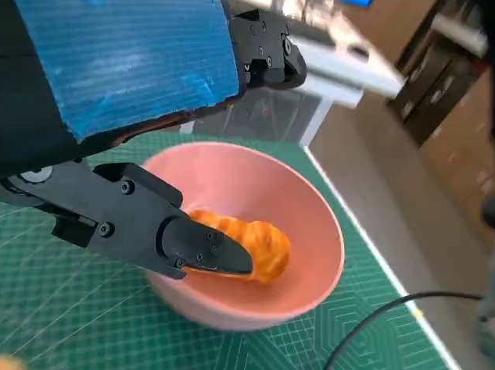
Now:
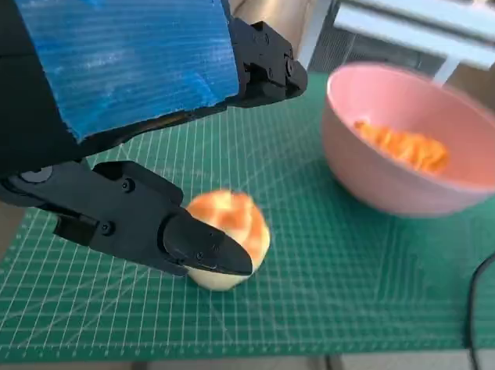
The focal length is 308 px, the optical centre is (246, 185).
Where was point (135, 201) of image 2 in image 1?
on the gripper
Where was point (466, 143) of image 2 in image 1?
[307, 225]
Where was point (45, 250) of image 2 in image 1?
out of view
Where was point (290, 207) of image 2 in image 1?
[114, 325]
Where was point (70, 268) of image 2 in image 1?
out of view
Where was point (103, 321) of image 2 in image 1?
out of view
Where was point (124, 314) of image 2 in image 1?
out of view
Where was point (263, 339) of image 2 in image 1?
out of view
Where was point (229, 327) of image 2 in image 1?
out of view
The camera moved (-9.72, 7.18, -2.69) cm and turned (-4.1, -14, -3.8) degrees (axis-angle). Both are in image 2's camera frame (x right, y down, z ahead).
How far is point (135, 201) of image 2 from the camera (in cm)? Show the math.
In image 1: it moves with the camera, so can't triangulate
Depth ≈ 8.5 cm
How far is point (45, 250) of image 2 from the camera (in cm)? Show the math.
In image 1: out of view, so can't triangulate
Depth ≈ 23.3 cm
